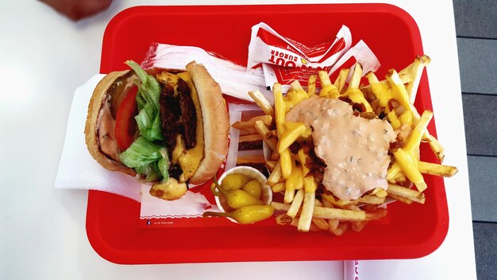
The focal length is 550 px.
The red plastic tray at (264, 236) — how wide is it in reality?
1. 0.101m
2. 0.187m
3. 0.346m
3
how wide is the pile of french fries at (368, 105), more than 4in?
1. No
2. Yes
2
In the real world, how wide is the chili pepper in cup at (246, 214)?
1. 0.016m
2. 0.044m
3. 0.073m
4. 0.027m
1
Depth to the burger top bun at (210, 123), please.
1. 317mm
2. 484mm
2
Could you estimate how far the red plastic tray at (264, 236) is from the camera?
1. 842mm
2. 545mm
2
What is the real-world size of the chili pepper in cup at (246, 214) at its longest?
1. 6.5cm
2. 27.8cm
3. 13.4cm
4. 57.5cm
1
